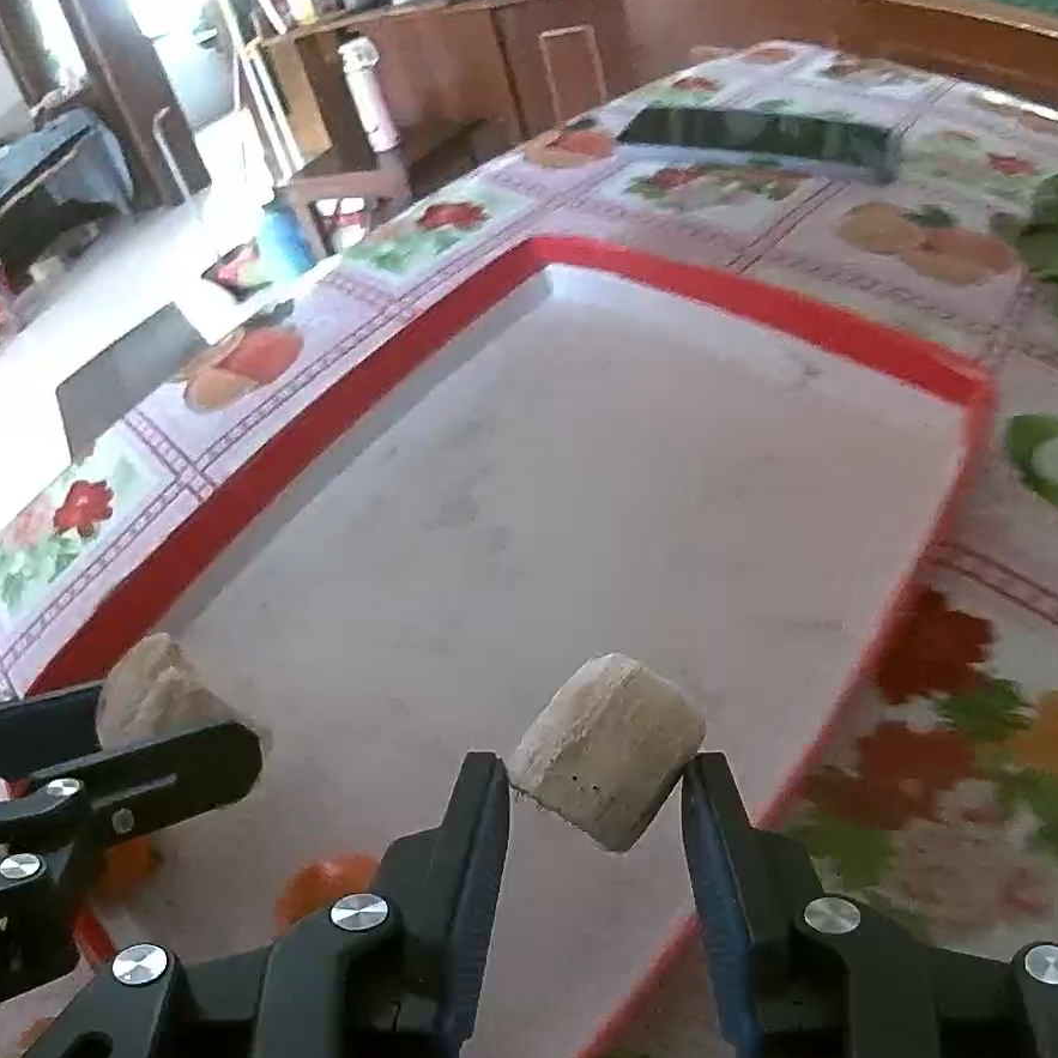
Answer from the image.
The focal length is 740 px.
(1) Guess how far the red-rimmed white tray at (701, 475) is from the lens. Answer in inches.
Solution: 9.2in.
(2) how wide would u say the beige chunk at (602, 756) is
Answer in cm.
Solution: 2.4cm.
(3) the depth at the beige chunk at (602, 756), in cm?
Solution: 11.3cm.
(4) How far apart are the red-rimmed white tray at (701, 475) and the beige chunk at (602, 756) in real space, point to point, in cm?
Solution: 13.9cm.
